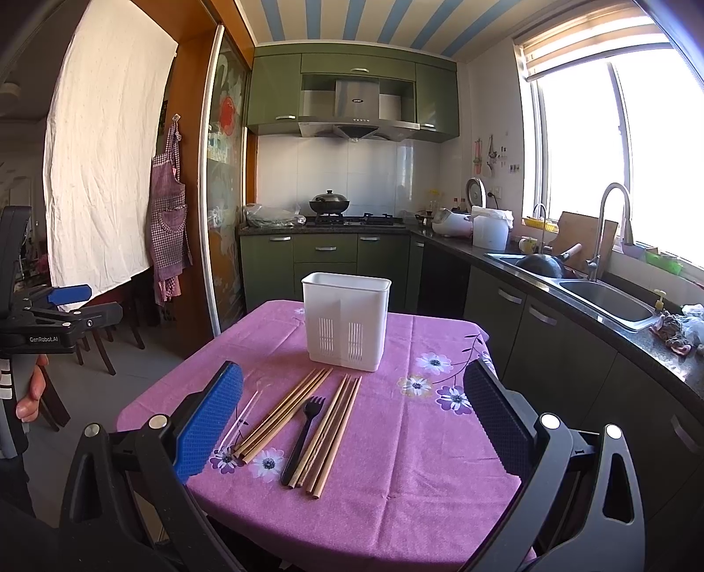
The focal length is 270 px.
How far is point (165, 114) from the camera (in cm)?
108.0
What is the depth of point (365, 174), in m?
2.33
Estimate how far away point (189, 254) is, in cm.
133.0
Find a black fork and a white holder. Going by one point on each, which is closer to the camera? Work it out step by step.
Black fork: pixel (304, 429), depth ≈ 33.5 cm
White holder: pixel (346, 321), depth ≈ 44.8 cm
Compare the depths: 33.5 < 44.8
Closer: black fork
